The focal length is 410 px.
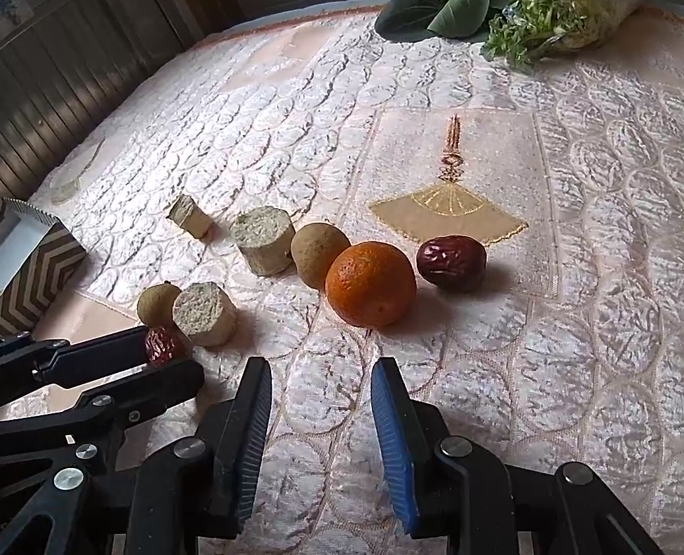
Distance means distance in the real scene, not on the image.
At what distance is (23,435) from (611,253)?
22.6 centimetres

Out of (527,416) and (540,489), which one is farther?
(527,416)

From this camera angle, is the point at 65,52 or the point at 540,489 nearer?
the point at 540,489

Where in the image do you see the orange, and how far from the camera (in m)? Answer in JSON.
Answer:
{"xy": [371, 285], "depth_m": 0.141}

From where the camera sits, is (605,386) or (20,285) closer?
(605,386)

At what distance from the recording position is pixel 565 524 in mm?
56

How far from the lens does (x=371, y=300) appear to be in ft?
0.467

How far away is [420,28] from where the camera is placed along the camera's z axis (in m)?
0.328

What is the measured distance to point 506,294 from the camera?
0.151 m

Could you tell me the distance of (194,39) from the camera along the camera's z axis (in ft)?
2.028

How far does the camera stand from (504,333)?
0.142m

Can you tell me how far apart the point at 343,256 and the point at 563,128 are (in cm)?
15.7

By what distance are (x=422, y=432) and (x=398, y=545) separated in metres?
0.053

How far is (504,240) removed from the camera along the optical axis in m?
0.167

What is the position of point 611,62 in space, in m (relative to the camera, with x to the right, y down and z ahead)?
(0.207, -0.159, 0.225)

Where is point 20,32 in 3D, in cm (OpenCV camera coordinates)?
(-44.0, -34.2, 35.3)

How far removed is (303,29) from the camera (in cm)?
41.7
